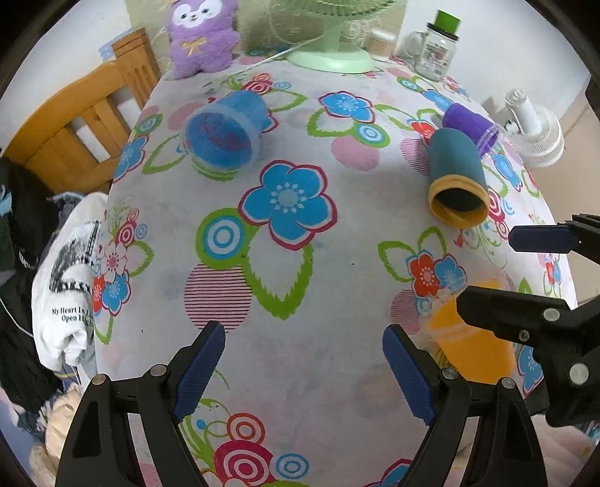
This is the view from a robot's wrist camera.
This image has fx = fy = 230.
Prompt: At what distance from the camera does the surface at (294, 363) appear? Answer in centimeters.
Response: 15.9 centimeters

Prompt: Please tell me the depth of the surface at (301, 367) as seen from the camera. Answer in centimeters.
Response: 15.8 centimeters

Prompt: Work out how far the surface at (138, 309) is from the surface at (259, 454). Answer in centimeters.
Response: 15.9 centimeters

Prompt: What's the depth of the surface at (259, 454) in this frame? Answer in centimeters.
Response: 13.1 centimeters

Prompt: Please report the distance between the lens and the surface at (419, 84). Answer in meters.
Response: 0.313 meters

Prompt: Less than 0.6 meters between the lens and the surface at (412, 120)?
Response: yes

